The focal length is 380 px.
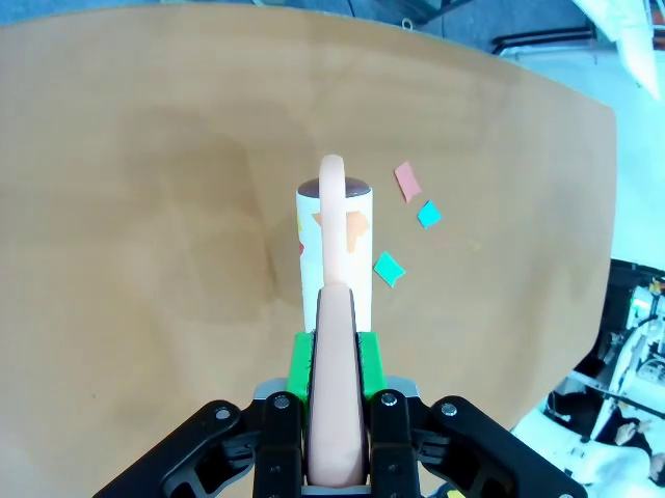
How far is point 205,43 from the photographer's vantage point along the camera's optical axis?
21.2 cm

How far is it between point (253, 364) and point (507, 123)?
37.6 centimetres

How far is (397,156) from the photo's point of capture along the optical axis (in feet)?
1.018

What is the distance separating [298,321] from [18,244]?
21.0cm

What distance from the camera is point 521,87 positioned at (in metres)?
0.399

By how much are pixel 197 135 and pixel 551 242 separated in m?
0.504

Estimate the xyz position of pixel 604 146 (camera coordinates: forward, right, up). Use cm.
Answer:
(59.8, 55.2, 21.9)

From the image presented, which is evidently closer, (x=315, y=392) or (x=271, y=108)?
(x=315, y=392)

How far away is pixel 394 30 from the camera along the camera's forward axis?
286mm

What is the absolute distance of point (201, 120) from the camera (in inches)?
8.78

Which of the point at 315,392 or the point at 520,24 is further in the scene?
the point at 520,24

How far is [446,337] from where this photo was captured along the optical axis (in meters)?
0.394

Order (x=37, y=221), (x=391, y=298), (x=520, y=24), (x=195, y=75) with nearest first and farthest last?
(x=37, y=221), (x=195, y=75), (x=391, y=298), (x=520, y=24)

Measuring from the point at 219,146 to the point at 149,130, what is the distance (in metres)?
0.048

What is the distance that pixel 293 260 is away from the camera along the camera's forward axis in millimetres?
278

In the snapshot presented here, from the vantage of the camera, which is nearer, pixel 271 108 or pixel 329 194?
pixel 329 194

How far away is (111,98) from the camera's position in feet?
0.620

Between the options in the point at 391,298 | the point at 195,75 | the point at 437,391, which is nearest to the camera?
the point at 195,75

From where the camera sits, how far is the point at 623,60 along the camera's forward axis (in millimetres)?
578

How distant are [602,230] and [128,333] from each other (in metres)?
0.830

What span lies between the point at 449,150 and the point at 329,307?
259 mm

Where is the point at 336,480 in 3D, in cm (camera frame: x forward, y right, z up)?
(9.0, 0.1, -6.2)

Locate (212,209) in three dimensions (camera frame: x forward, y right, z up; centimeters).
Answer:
(23.9, -7.8, 3.0)
